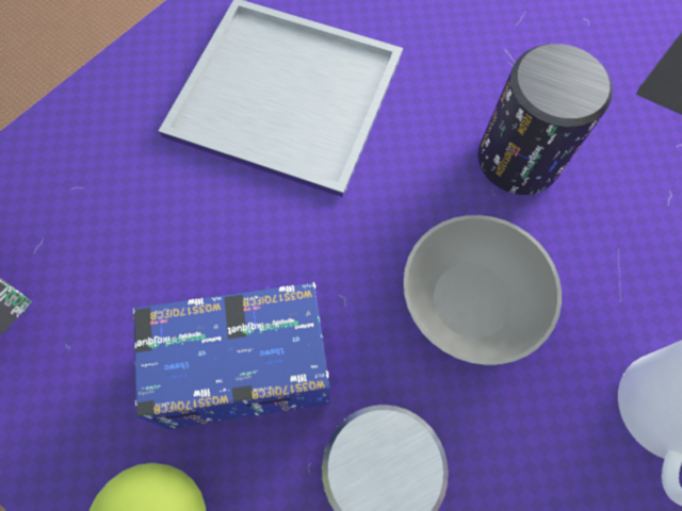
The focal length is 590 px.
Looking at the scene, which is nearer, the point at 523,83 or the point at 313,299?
the point at 313,299

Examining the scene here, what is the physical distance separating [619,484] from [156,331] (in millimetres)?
344

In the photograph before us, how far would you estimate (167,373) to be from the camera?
1.211 feet

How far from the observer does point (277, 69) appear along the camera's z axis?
0.55m

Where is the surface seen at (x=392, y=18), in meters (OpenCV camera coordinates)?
(0.051, -0.236, 0.582)

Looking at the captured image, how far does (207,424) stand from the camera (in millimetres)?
433

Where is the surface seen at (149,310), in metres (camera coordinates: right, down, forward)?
(-0.126, 0.036, 0.384)

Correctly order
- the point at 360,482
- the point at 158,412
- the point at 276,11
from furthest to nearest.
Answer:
the point at 276,11, the point at 360,482, the point at 158,412

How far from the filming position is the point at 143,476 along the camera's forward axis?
0.37 m

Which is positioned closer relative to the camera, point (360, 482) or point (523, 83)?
point (360, 482)

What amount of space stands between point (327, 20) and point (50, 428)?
438mm

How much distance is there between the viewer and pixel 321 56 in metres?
0.56

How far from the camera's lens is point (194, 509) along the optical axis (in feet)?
1.20

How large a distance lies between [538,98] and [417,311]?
0.18 metres

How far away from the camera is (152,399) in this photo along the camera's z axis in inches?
14.28

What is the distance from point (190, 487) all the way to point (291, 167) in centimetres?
26.5

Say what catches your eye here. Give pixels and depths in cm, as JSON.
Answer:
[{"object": "bowl", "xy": [482, 290], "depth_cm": 47.2}, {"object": "tray", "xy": [285, 96], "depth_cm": 54.1}, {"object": "can", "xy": [385, 462], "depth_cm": 39.2}]

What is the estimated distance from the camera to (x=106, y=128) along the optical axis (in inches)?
20.81
